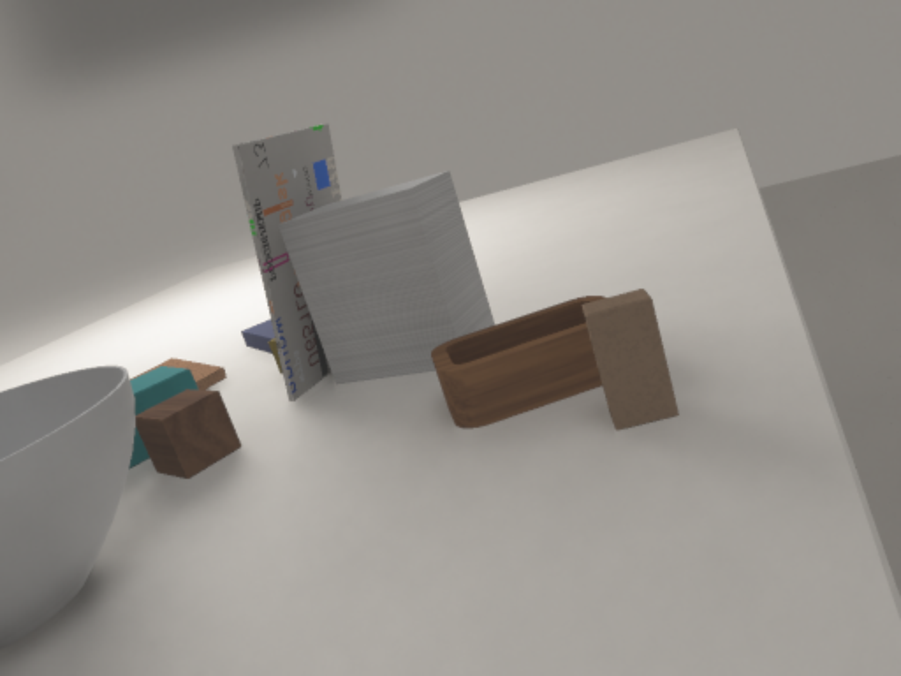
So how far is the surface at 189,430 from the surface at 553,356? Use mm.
about 218 millimetres
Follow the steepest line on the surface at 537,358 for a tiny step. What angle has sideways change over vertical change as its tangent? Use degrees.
about 0 deg
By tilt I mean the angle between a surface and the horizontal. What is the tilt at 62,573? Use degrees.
about 49 deg
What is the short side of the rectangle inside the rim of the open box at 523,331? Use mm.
about 42 millimetres
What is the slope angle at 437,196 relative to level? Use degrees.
about 90 deg
